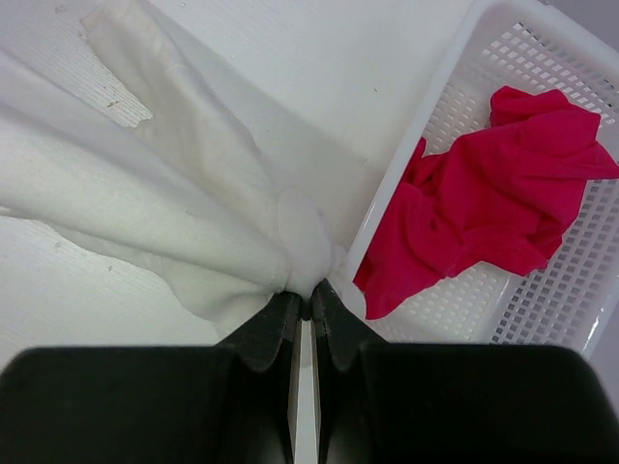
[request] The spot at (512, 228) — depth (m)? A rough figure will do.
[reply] 0.39
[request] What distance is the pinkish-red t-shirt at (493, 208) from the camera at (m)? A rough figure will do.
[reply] 0.39
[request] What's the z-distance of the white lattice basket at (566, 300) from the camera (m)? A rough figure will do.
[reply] 0.40
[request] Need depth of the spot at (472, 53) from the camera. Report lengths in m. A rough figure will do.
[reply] 0.38
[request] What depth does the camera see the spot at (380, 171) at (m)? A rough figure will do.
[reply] 0.42
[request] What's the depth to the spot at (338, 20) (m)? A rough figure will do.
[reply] 0.40
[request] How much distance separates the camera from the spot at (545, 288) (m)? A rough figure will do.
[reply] 0.42
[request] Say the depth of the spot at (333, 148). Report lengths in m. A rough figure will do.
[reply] 0.41
